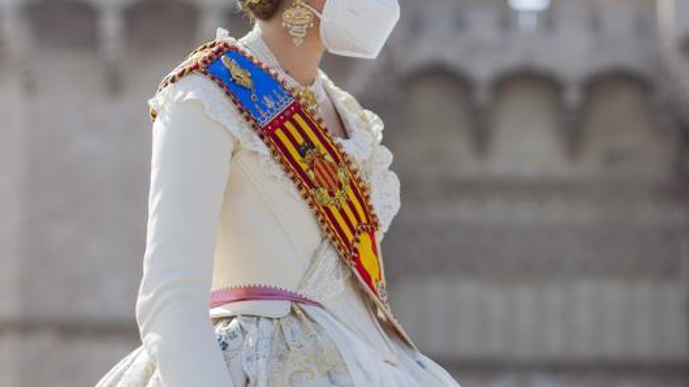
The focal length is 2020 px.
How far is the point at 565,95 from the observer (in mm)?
21080

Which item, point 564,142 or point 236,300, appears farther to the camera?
point 564,142

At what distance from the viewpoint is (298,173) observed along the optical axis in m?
3.69

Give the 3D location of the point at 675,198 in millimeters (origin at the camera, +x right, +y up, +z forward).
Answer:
(3503, -56, 21251)

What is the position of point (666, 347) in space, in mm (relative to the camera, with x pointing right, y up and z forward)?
(3374, -1617, 21064)

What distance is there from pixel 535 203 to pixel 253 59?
17.8 metres

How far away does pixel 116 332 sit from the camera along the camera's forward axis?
1998 cm

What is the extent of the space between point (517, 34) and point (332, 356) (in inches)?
702

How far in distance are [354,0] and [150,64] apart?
17.1 metres

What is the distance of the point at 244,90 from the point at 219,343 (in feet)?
1.56

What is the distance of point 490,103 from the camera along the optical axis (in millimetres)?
21286

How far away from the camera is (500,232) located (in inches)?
843

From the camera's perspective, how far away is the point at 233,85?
145 inches

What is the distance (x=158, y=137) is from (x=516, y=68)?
57.6ft

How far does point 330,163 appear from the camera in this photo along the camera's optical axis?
3.76 meters

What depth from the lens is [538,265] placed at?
21266 millimetres

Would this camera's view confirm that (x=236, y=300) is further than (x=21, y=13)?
No

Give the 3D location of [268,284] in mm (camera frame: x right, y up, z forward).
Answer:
(-134, -163, 3640)

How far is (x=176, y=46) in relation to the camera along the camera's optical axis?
812 inches

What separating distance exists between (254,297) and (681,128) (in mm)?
18025

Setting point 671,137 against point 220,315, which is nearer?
point 220,315
